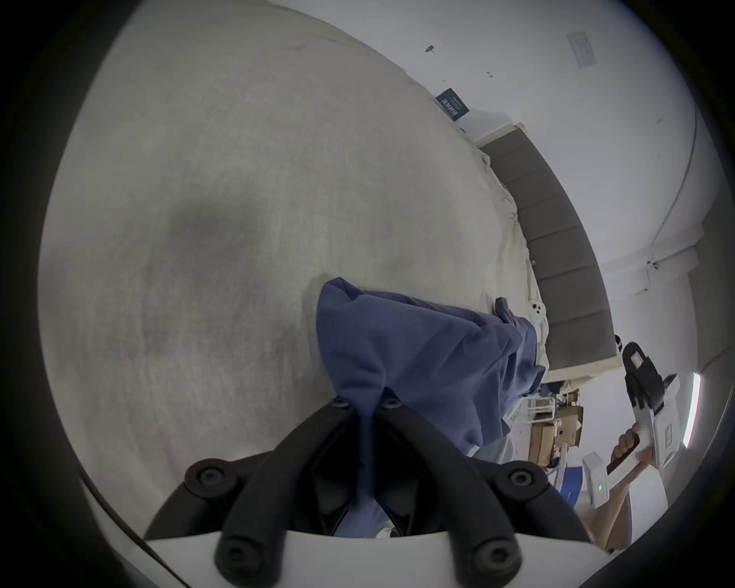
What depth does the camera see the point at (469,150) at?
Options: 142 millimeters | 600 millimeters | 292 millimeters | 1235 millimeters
600 millimeters
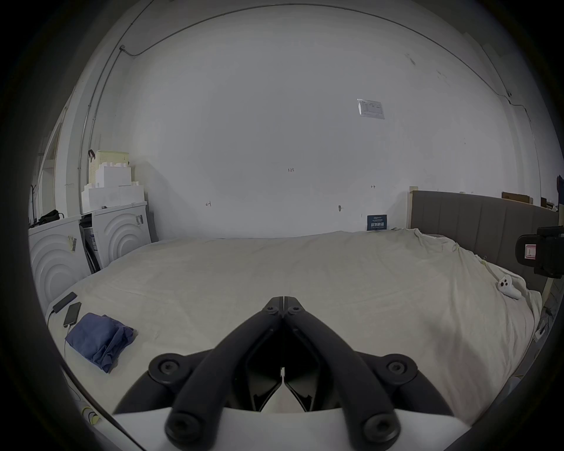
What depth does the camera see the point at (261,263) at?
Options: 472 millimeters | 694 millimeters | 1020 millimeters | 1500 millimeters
694 millimeters
